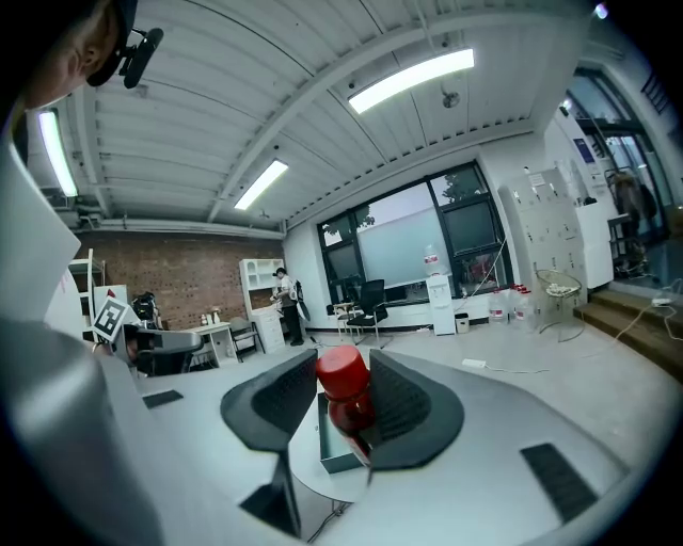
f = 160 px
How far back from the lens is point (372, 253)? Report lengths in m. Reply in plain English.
Close to 3.29 m.
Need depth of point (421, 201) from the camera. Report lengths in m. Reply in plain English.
Depth: 2.71 m.
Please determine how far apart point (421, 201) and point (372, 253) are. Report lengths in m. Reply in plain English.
Just about 1.39 m.
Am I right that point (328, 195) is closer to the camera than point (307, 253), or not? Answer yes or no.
Yes.
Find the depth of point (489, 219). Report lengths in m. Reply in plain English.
That's 2.08 m.
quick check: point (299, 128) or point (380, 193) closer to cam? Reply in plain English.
I'd say point (299, 128).
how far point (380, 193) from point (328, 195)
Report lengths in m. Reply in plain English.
About 1.12 m, straight-line.
